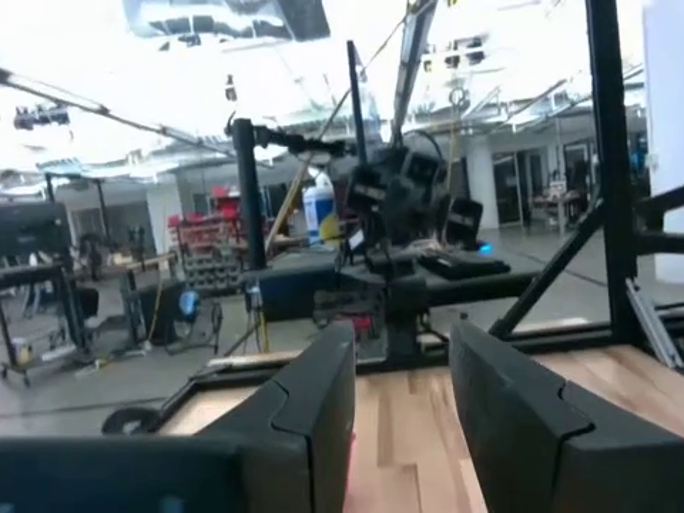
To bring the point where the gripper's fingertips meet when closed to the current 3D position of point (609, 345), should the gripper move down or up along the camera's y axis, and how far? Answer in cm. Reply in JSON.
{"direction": "down", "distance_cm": 11.9}

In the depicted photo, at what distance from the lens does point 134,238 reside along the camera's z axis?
4.247 metres

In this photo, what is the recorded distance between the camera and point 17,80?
3.955 m

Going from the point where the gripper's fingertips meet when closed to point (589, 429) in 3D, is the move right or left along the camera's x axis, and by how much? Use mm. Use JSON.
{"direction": "right", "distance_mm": 17}

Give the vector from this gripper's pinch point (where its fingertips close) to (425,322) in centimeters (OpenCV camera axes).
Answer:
(12.2, 8.8, 64.0)

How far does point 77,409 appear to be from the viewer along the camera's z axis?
2.577m

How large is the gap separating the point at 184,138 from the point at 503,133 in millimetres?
2937

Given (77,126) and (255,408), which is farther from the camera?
(77,126)

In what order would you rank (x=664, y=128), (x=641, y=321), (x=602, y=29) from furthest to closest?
1. (x=664, y=128)
2. (x=641, y=321)
3. (x=602, y=29)

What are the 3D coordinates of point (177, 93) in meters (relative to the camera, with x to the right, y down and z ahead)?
(-1.452, -1.443, 4.145)

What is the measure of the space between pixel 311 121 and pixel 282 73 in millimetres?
474

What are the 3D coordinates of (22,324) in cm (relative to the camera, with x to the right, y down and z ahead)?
(-251.4, 53.4, 370.4)

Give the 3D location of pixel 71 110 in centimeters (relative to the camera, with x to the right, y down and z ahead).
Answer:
(-241.4, -130.7, 421.8)

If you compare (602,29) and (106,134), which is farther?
(106,134)

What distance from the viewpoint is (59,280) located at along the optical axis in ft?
11.912

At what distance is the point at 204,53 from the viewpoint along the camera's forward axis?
3.946 metres

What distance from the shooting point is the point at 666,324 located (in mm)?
708

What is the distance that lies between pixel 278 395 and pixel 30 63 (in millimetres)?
4812

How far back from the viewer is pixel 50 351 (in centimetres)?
349.5

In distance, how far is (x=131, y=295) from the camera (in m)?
3.618

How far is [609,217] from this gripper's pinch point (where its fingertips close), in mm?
695

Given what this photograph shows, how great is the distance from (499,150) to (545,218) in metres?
0.777

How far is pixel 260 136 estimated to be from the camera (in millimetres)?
1168

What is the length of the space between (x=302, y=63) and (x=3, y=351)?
134.67 inches

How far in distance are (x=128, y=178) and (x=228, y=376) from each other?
400.8cm

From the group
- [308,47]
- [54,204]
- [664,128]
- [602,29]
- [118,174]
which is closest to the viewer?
[602,29]

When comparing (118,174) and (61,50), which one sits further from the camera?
(118,174)
